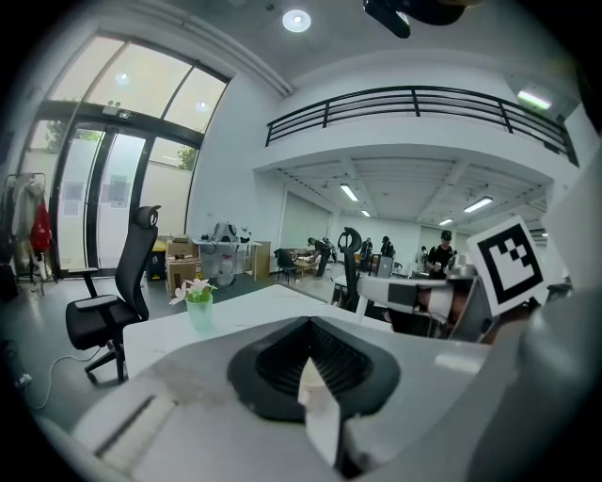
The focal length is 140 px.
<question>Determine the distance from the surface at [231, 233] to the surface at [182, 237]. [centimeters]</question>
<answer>Approximately 79.6 cm.</answer>
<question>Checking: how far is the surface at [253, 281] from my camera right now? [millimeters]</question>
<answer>Approximately 2617 mm.</answer>
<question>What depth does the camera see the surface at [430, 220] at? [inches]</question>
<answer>Approximately 157.4 in.</answer>
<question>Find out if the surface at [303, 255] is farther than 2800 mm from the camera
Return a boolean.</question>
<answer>True</answer>
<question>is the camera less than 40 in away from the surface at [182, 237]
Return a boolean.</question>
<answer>False</answer>
